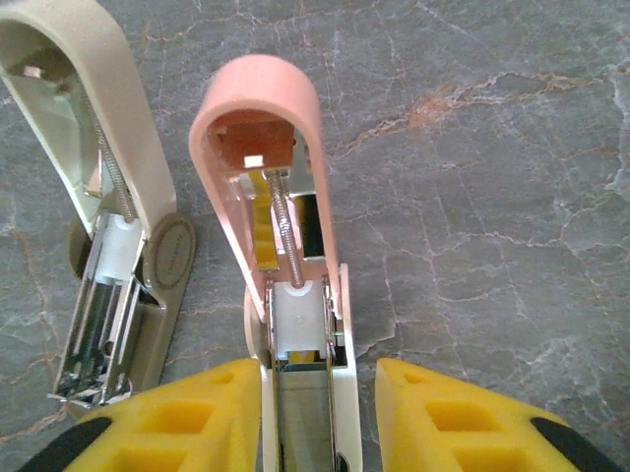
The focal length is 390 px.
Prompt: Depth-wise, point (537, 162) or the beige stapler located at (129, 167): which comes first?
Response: the beige stapler located at (129, 167)

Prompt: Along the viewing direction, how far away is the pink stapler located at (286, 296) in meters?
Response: 0.100 m

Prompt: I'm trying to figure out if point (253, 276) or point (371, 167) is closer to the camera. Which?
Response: point (253, 276)

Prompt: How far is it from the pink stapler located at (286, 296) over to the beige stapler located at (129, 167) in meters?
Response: 0.050 m

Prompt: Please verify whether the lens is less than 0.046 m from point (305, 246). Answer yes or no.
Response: no

